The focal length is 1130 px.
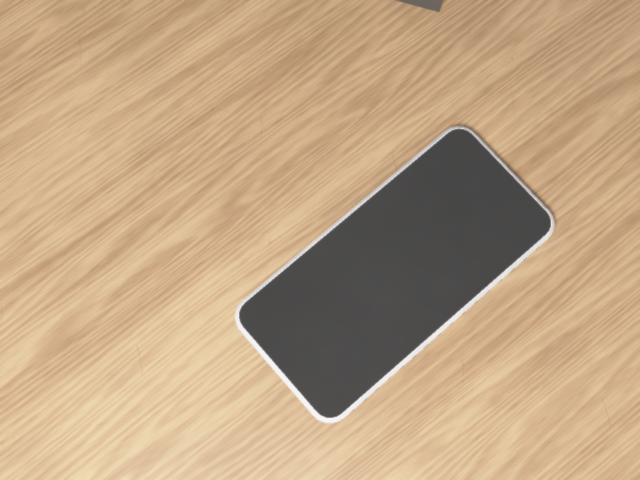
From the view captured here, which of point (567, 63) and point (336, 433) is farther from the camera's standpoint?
point (567, 63)

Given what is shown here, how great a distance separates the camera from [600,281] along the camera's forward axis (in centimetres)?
57.4

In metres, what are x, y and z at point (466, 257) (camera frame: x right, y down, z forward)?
(0.073, 0.009, 0.568)

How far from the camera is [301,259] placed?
566mm

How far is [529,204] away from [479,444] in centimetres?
12.4

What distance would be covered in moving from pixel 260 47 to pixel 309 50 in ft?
0.09

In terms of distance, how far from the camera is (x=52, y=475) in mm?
545

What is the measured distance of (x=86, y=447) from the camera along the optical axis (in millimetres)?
549

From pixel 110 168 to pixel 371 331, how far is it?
160mm

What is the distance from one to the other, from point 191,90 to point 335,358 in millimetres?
163

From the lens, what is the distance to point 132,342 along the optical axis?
0.56m

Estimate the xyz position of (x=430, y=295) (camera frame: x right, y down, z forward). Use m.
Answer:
(0.055, 0.028, 0.562)

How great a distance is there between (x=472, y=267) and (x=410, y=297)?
0.04 meters

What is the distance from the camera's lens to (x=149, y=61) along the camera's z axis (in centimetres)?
60.3

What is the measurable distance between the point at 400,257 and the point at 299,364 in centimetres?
7.4

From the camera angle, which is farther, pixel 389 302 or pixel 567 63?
pixel 567 63

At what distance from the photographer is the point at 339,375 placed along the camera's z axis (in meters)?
0.55

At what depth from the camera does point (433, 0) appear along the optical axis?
60.1cm

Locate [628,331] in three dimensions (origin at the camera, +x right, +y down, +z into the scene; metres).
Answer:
(0.154, 0.046, 0.567)

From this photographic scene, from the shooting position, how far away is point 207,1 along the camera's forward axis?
0.61 metres
